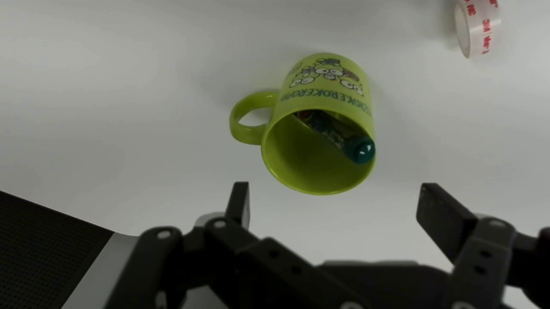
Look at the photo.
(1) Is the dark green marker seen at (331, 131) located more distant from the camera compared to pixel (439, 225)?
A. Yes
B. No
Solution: A
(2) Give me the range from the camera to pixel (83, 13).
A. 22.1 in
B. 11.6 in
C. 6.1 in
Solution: B
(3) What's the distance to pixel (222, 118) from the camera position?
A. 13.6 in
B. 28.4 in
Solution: A
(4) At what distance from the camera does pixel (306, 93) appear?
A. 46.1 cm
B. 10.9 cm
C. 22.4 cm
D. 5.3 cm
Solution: C
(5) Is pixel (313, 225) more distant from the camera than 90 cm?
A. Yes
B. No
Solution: B
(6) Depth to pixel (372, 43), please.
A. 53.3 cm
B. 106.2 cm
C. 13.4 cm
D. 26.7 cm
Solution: D
